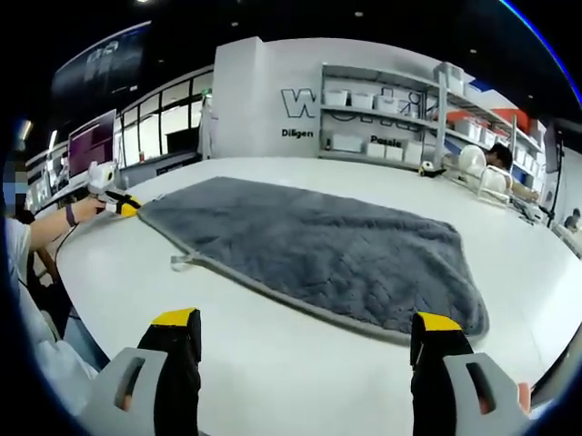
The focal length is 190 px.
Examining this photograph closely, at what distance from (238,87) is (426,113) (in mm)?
2780

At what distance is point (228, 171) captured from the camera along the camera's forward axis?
752 mm

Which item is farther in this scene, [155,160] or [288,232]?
[155,160]

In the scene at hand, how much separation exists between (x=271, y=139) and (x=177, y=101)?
8.606 feet

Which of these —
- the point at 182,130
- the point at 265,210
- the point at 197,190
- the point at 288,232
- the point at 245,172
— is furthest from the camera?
the point at 182,130

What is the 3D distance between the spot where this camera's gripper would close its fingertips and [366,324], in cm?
5.6

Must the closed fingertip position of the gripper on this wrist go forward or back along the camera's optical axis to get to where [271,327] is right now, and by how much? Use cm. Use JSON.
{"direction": "forward", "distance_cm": 2.4}

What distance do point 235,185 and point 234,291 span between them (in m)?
0.401

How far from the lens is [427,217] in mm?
384

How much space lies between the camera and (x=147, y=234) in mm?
276

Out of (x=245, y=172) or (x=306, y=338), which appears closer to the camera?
(x=306, y=338)

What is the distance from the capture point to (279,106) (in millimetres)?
2388

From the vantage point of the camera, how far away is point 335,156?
2462 millimetres

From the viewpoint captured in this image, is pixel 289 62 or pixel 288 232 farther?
pixel 289 62

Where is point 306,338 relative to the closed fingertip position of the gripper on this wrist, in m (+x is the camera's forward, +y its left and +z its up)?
(0.015, 0.008, -0.039)

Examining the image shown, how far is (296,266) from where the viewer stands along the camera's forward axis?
21.7 centimetres

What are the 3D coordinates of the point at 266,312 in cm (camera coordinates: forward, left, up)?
(16.7, 3.4, -8.0)

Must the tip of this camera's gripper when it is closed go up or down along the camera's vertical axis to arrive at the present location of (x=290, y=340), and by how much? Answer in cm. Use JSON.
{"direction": "down", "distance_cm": 3.9}

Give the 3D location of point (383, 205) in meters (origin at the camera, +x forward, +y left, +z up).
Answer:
(0.433, -0.194, 0.051)

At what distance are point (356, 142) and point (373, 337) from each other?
8.040ft

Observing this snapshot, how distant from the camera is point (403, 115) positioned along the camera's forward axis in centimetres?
175.0

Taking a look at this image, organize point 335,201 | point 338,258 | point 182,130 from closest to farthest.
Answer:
point 338,258 → point 335,201 → point 182,130

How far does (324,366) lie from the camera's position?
0.119 metres

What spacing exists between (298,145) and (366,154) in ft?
3.295

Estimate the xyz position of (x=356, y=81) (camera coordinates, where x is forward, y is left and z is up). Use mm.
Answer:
(2045, -746, 2038)

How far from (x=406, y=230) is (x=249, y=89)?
2880mm

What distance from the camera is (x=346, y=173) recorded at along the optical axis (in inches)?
29.43
